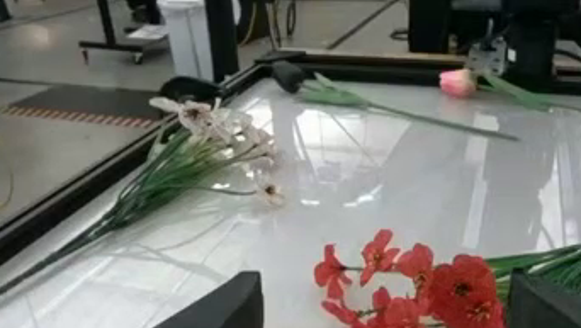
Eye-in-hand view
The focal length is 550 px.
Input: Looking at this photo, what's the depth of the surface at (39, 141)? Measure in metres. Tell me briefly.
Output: Looking through the camera, the surface at (39, 141) is about 2.996 m away.
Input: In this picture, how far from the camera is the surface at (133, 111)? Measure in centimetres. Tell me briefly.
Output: The surface at (133, 111) has a depth from the camera of 333.3 cm.
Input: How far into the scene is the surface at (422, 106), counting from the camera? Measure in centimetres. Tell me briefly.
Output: In this image, the depth of the surface at (422, 106) is roughly 64.7 cm.
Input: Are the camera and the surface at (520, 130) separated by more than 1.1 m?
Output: No
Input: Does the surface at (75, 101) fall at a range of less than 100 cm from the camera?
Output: No
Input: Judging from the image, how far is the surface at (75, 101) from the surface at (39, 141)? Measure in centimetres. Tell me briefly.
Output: distance from the surface at (75, 101) to the surface at (39, 141) is roughly 63.5 cm
